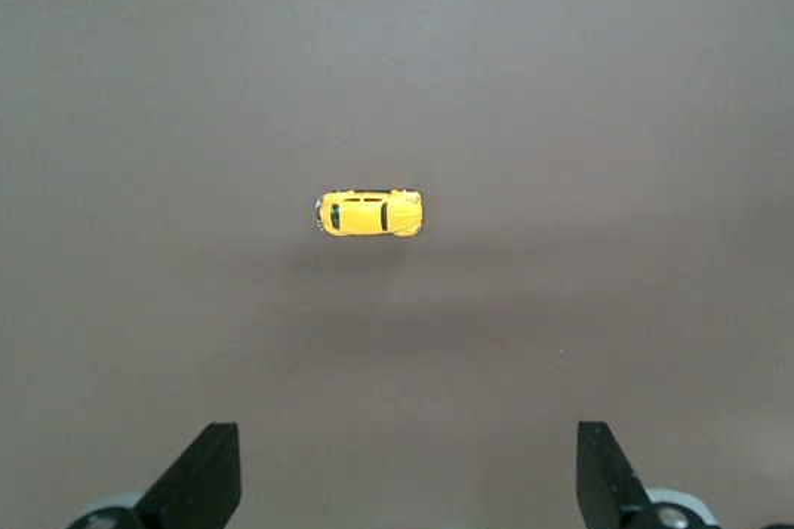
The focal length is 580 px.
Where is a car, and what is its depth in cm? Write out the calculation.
Location: (369, 212)
Edges: (317, 213), (422, 213)
Span in the image = 422 - 317 = 105 px
Physical span ~ 10.8 cm
Distance = focal length * physical span / span in the image = 580 * 10.8 / 105 = 59.7 cm
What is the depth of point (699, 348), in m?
0.657
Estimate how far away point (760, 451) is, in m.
0.685
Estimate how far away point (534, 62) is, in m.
0.590
